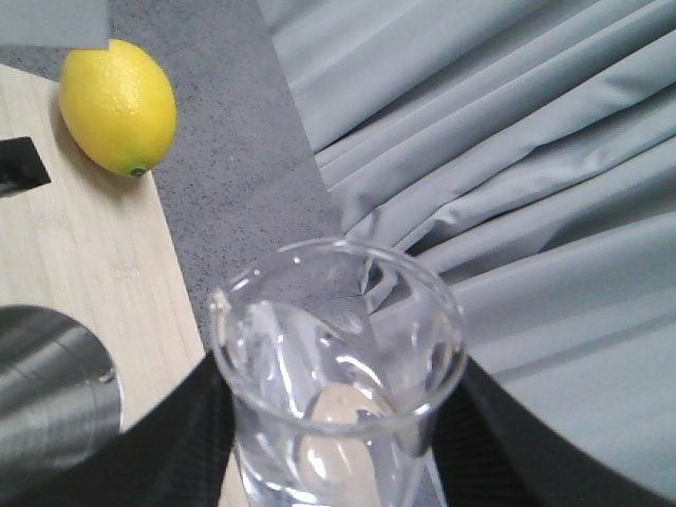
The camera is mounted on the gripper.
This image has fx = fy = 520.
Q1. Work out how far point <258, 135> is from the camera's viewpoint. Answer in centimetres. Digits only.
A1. 58.1

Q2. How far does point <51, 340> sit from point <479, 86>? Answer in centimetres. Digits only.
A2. 55.3

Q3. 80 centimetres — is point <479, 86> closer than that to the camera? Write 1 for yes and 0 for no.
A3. 1

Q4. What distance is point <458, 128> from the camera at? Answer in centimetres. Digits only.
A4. 59.6

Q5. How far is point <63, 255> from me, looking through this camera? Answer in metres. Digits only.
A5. 0.284

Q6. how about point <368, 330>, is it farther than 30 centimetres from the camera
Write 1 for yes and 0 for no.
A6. 0

